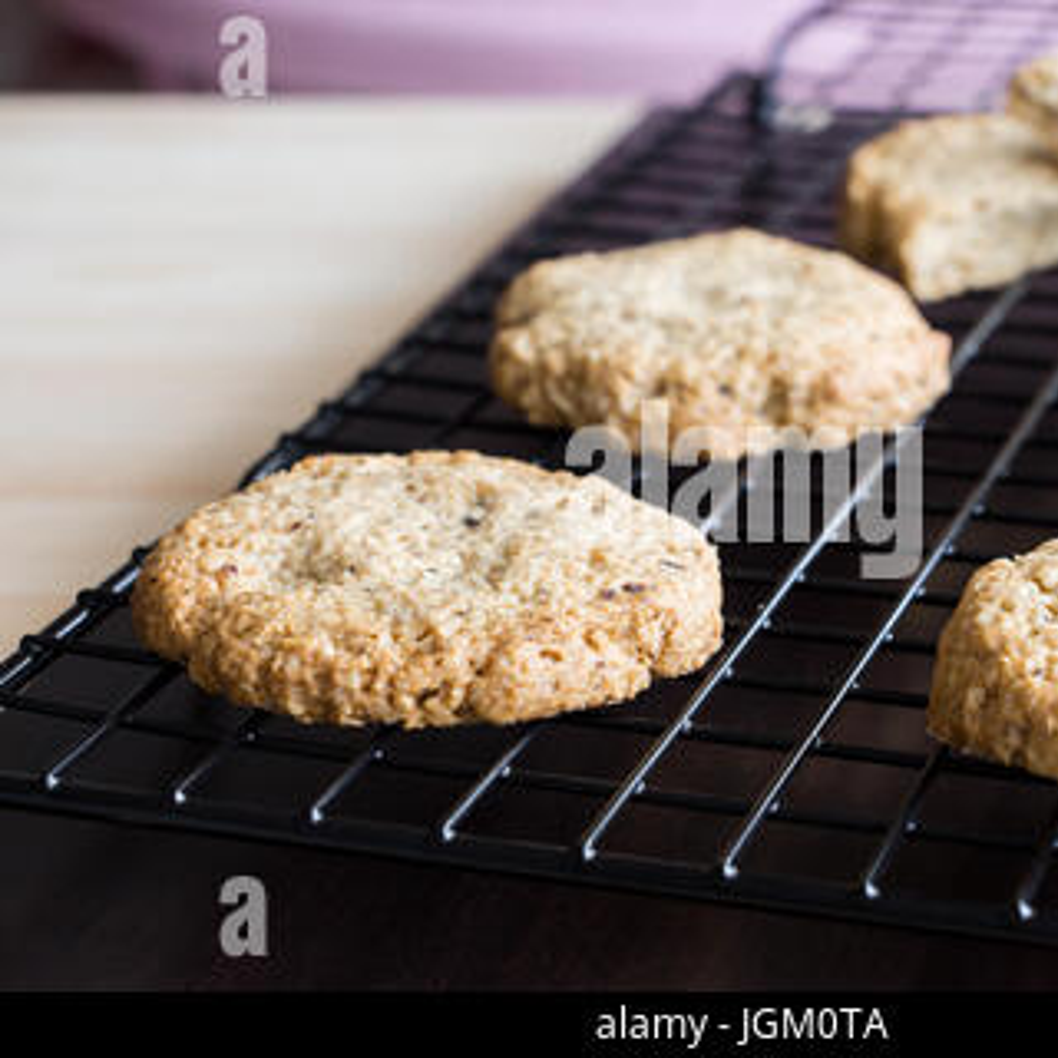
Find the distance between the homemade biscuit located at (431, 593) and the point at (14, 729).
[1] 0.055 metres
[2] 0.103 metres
[1]
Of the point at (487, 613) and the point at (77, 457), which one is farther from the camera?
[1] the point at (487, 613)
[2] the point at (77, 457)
[2]
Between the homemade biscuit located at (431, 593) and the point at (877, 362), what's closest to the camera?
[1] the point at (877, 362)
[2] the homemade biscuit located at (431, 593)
[2]
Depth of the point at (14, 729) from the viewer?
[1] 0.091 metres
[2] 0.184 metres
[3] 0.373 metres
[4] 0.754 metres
[3]
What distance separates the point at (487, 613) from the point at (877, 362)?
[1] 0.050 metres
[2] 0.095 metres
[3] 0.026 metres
[2]
